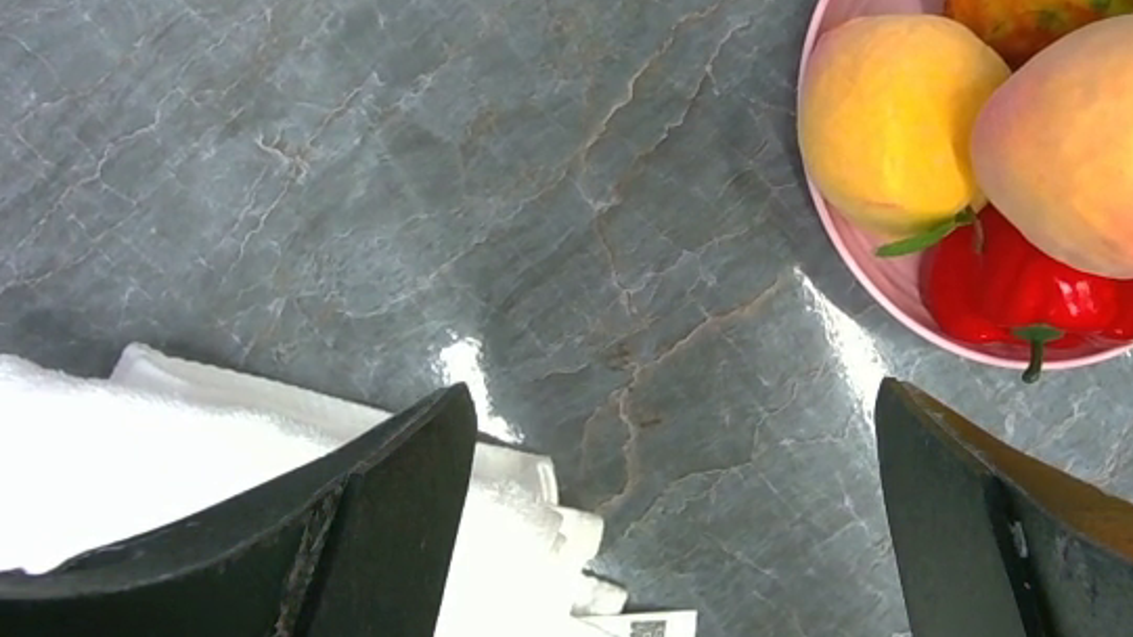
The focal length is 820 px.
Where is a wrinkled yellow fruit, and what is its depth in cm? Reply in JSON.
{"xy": [895, 86], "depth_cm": 25.9}
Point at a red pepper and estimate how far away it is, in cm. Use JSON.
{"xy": [997, 296], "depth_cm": 28.6}
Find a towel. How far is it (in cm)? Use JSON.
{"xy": [109, 459], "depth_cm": 25.3}
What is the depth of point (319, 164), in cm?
30.7
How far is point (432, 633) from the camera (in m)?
0.122
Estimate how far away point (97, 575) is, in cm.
6.8
